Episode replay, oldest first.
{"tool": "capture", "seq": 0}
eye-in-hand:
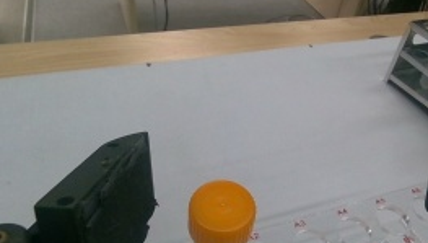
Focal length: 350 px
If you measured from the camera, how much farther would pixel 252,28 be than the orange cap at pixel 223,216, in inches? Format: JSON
{"estimate_in": 16.0}
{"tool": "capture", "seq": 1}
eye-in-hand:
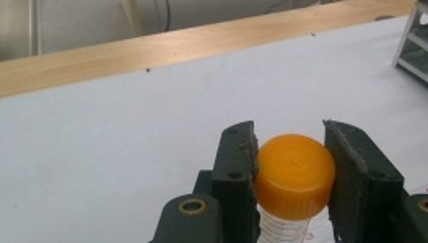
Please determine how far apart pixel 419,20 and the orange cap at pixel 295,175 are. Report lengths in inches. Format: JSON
{"estimate_in": 13.0}
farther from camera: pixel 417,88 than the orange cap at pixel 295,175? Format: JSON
{"estimate": true}
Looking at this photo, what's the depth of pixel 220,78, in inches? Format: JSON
{"estimate_in": 14.3}
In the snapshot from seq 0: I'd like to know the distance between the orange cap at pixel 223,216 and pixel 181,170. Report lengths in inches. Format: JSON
{"estimate_in": 6.9}
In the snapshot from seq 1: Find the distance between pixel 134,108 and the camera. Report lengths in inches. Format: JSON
{"estimate_in": 13.1}
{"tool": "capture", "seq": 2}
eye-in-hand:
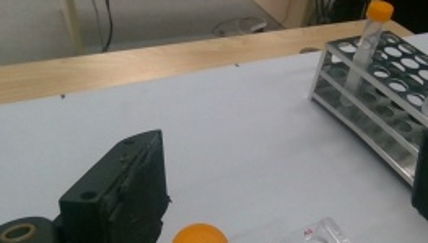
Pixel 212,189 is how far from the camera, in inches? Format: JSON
{"estimate_in": 11.7}
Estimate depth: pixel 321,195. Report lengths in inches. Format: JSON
{"estimate_in": 11.8}
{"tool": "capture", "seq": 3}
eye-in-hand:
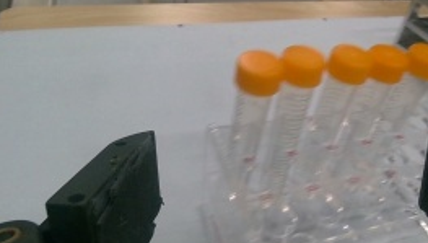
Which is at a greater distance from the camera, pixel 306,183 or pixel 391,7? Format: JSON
{"estimate": "pixel 391,7"}
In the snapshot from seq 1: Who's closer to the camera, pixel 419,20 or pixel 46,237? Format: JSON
{"estimate": "pixel 46,237"}
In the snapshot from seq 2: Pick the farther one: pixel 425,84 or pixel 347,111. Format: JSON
{"estimate": "pixel 347,111"}
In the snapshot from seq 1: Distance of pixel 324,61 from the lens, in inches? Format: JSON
{"estimate_in": 15.1}
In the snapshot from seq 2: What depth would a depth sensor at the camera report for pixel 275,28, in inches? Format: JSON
{"estimate_in": 82.9}
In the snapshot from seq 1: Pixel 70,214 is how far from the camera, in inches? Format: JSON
{"estimate_in": 9.9}
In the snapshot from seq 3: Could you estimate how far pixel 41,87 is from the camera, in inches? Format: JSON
{"estimate_in": 12.8}
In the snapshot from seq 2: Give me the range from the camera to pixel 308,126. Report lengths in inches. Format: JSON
{"estimate_in": 14.5}
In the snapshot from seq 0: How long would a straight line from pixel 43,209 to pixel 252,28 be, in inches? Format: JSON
{"estimate_in": 18.8}
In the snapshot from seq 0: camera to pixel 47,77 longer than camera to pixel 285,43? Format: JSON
{"estimate": false}
